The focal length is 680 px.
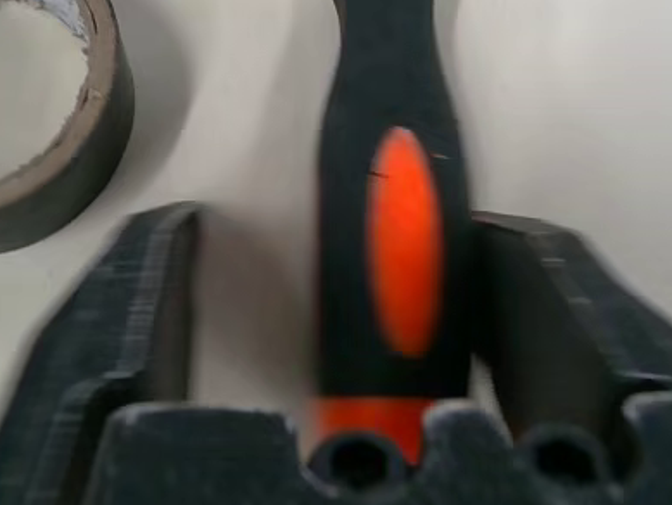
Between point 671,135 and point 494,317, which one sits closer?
point 494,317

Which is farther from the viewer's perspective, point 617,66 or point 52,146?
point 617,66

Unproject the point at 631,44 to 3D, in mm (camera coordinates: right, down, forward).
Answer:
(52, -37, 122)

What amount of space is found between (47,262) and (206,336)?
27 mm

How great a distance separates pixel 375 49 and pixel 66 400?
0.220ft

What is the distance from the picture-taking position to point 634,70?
0.122 m

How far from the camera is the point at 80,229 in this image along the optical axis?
4.17 inches

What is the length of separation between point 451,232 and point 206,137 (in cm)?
4.2

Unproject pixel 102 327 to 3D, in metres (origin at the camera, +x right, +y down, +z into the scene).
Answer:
(-0.023, 0.007, 0.067)

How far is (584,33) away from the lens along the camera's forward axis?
0.121 meters

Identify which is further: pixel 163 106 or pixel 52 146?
pixel 163 106

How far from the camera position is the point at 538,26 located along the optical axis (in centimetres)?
12.0

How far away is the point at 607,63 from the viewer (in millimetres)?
121

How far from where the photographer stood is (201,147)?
109 millimetres

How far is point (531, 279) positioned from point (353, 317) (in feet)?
0.078

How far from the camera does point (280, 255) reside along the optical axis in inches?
4.28

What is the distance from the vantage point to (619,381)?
0.068 m

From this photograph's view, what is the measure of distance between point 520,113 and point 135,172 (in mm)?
65

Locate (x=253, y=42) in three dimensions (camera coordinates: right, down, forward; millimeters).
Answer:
(-14, -36, 116)

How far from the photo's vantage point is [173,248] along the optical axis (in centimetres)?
8.8
